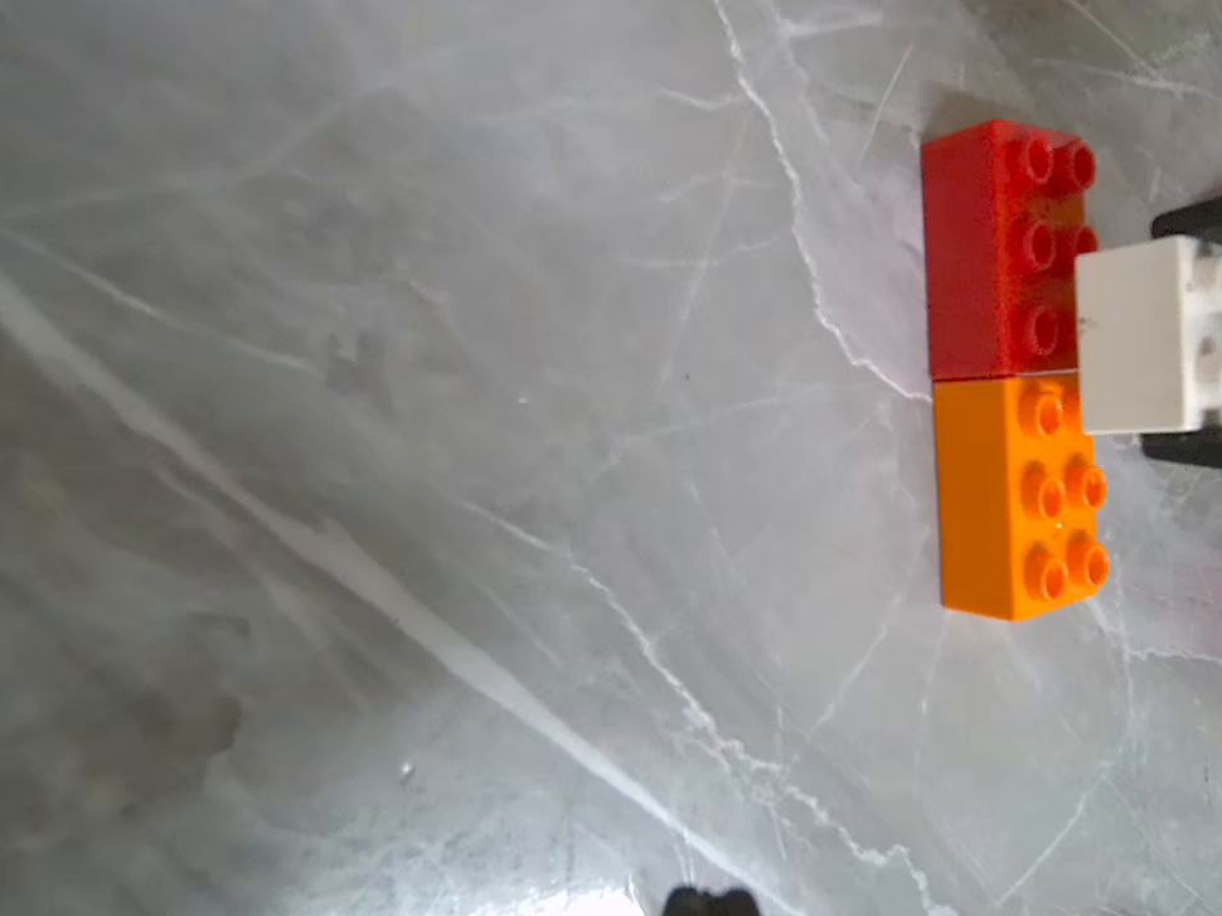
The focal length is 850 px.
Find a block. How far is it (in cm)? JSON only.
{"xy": [1026, 558], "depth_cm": 17.8}
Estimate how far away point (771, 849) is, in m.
0.164
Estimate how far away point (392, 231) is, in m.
0.120
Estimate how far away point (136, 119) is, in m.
0.102
